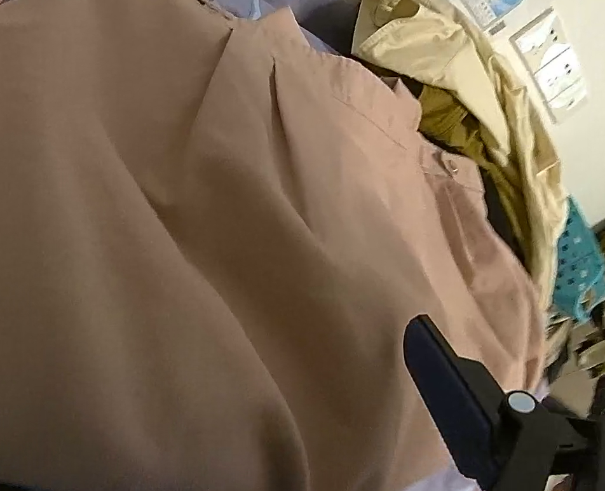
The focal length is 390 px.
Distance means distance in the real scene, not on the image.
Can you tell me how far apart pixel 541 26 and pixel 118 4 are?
56.9 centimetres

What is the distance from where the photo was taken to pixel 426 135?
35.2 centimetres

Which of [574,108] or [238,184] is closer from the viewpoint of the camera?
[238,184]

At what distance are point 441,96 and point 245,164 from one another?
0.28 metres

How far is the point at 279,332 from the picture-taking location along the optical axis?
123 mm

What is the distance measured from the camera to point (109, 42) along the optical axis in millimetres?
115

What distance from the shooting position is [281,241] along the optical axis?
12.5cm

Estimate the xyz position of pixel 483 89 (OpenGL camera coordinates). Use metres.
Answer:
(0.187, 0.150, -0.337)

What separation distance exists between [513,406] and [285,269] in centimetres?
8.0

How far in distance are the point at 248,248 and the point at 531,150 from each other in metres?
0.40

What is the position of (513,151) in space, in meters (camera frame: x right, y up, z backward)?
(0.248, 0.101, -0.393)

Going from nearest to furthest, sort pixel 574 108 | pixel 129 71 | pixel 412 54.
pixel 129 71, pixel 412 54, pixel 574 108

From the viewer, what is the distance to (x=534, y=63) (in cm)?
49.1

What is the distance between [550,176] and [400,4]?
0.874ft

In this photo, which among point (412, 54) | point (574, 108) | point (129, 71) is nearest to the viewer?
point (129, 71)

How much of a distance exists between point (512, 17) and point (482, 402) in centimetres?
54.5

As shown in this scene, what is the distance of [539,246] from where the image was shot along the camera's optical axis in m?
0.41

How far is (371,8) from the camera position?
0.36 metres

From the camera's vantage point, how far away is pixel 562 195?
0.43 metres

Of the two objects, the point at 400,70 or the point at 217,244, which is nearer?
the point at 217,244

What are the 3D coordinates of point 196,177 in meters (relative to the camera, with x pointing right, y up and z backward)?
(-0.036, 0.023, -0.125)

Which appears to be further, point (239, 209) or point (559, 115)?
point (559, 115)

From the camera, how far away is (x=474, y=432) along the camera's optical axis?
2.94 inches
